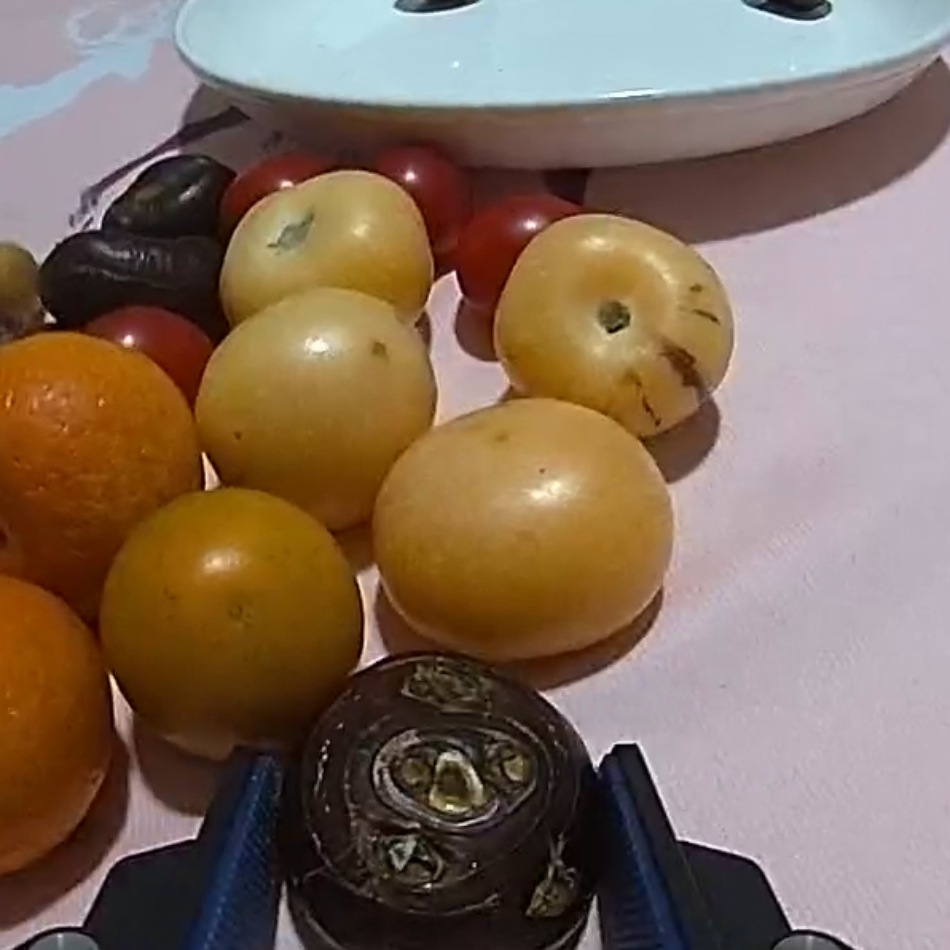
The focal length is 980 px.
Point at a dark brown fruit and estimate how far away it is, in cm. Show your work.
Position in the image: (437, 816)
Edges: (284, 822), (592, 822)
Span in the image = 592 - 284 = 308 px
True span ≈ 3.6 cm
Distance from the camera = focal length · true span / span in the image = 980 · 3.6 / 308 = 11.5 cm
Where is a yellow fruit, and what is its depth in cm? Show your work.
Position in the image: (235, 608)
Edges: (167, 740), (291, 505)
Span in the image = √((291 - 167)² + (740 - 505)²) = 266 px
True span ≈ 3.6 cm
Distance from the camera = focal length · true span / span in the image = 980 · 3.6 / 266 = 13.3 cm
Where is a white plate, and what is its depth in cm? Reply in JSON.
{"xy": [614, 39], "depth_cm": 29.4}
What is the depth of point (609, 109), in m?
0.20
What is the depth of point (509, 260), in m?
0.19
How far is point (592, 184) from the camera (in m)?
0.24
